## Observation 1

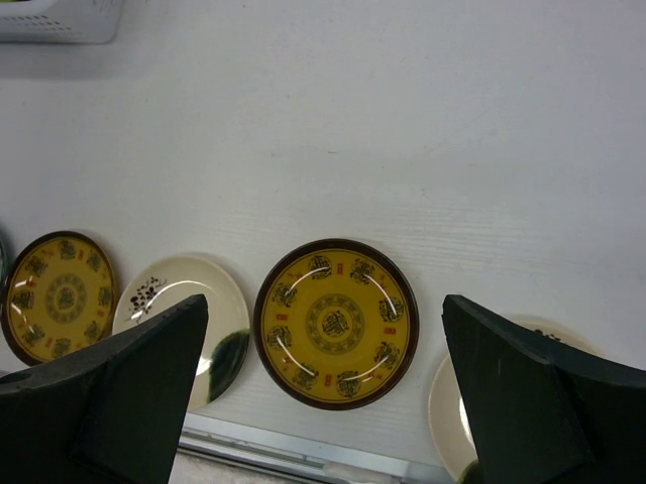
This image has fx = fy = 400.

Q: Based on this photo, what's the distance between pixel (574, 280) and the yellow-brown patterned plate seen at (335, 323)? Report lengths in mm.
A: 208 mm.
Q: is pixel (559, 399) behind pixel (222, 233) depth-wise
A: No.
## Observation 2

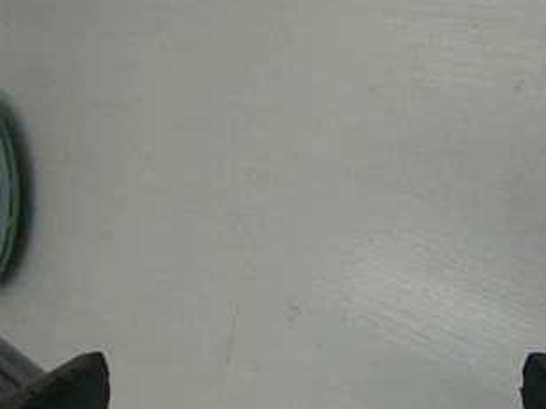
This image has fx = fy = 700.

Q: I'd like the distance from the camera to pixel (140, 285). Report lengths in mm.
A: 393 mm.
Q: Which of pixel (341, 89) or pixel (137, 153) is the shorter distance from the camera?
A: Pixel (341, 89).
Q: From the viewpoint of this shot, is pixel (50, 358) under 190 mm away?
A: No.
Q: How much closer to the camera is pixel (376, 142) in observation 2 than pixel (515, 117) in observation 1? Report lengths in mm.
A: 74 mm.
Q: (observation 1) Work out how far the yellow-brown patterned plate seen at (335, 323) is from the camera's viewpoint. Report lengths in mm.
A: 368 mm.
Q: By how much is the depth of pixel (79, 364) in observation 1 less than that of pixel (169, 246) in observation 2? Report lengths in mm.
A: 292 mm.
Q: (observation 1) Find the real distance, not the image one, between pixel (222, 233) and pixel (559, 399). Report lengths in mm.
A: 371 mm.
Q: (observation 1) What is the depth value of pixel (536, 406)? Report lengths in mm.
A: 84 mm.
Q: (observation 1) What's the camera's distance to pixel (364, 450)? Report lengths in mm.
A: 348 mm.
